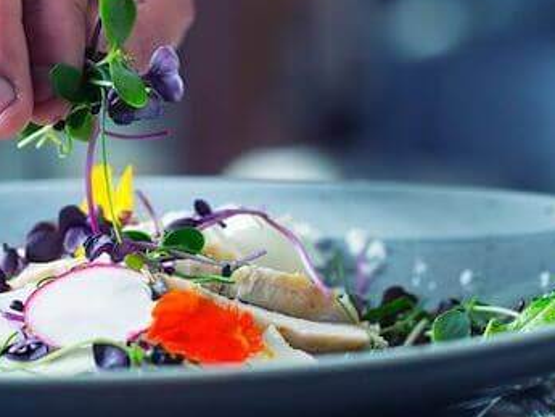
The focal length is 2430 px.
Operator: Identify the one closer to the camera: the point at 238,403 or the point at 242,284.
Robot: point at 238,403
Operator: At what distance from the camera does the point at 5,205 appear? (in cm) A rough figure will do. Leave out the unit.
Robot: 76
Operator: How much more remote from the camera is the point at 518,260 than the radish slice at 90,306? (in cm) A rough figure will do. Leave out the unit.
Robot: 14
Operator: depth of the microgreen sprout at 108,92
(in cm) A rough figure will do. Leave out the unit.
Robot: 63
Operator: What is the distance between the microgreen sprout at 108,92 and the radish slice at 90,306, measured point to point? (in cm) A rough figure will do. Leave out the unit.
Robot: 8
